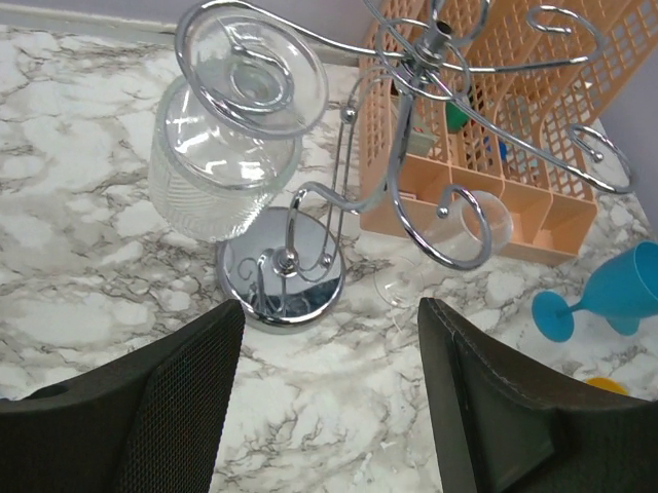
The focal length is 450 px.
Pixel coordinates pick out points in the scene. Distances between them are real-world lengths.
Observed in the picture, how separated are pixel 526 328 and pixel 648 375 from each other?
0.736ft

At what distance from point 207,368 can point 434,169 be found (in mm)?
479

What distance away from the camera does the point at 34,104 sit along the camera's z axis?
1.626ft

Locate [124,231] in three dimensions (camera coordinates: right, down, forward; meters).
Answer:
(-0.211, -0.015, 0.470)

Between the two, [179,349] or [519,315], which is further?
[519,315]

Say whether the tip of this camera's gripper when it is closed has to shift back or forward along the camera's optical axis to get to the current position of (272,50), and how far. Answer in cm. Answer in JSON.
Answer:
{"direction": "forward", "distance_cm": 3.2}

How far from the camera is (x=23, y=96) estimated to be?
49.5cm

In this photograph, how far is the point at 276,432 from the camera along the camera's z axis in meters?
0.438

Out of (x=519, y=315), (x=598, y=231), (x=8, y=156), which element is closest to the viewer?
(x=8, y=156)

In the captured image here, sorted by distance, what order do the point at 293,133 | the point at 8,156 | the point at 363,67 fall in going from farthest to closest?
the point at 363,67 > the point at 8,156 > the point at 293,133

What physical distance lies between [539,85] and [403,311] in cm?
48.8

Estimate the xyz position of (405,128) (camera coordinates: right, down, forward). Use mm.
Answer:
(44, -67, 252)

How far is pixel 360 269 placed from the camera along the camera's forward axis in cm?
54.3

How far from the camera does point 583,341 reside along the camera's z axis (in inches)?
24.20

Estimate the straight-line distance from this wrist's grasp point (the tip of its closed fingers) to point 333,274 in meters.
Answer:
0.360

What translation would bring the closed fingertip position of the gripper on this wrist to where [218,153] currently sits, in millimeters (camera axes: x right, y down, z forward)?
(-49, -62, 51)

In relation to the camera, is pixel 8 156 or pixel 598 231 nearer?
pixel 8 156

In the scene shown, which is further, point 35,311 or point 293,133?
point 35,311

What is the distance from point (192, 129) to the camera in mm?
198

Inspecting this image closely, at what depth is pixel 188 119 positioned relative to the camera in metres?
0.197

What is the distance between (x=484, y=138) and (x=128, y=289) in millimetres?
505

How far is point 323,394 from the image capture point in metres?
0.468

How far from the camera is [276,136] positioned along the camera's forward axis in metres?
0.174

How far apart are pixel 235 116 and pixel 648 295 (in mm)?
484

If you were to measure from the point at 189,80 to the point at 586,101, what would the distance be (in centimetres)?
68.0

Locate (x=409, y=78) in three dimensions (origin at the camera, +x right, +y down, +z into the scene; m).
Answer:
(0.043, -0.088, 0.232)

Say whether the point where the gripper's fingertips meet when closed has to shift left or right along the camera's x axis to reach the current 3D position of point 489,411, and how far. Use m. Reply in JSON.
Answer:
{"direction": "right", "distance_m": 0.027}
